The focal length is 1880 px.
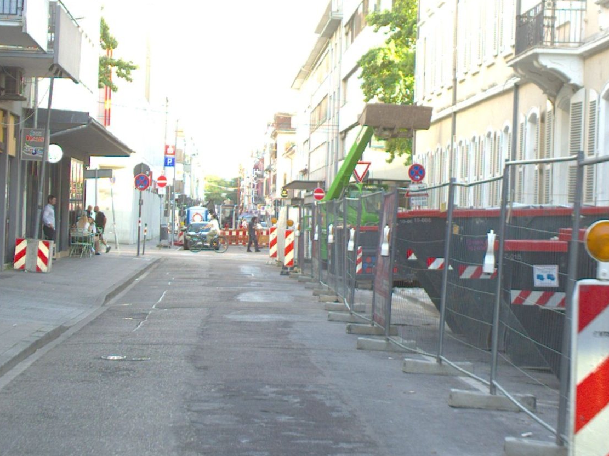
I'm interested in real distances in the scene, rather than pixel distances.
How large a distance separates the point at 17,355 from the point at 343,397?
5.07m

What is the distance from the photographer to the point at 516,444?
1422cm

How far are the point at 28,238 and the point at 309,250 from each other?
11.0 m

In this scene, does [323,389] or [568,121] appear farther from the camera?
[568,121]

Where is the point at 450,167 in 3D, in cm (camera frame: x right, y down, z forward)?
(470, -195, 6057)

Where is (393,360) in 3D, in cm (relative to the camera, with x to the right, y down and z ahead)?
(107, 158, 2268)

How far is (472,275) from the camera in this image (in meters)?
21.9

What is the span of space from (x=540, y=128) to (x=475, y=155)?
12472mm

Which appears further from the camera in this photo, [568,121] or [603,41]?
[568,121]

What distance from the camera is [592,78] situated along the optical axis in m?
35.9

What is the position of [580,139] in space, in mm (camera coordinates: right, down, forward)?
(5587, -1771, 38300)

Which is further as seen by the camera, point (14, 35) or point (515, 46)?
point (515, 46)

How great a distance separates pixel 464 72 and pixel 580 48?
64.4 ft

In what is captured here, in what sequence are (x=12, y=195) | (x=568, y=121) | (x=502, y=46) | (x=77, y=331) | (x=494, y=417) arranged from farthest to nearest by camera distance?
(x=502, y=46) > (x=12, y=195) > (x=568, y=121) > (x=77, y=331) > (x=494, y=417)

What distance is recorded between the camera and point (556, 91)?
3840cm

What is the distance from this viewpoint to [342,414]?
52.0ft

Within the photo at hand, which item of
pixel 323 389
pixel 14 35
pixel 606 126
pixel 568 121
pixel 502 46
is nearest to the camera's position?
pixel 323 389

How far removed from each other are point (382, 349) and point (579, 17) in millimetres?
15593

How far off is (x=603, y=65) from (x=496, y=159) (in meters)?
14.2

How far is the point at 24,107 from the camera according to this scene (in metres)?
39.7

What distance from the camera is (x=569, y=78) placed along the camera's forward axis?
3615cm

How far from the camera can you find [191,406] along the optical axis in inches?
634

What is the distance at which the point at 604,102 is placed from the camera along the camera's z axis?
35.3 metres
